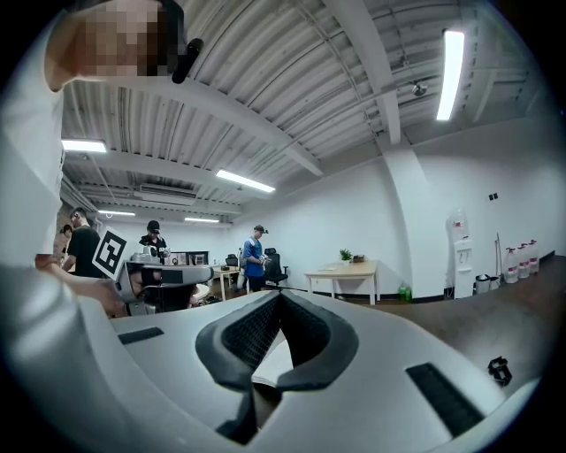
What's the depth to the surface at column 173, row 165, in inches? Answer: approximately 81.9in
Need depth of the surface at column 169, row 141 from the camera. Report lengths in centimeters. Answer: approximately 158.8cm
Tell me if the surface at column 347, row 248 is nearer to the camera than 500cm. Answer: yes
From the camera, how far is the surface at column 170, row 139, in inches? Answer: approximately 61.4in
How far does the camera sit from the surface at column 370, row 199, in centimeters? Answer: approximately 221.2cm
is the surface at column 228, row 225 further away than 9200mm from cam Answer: no
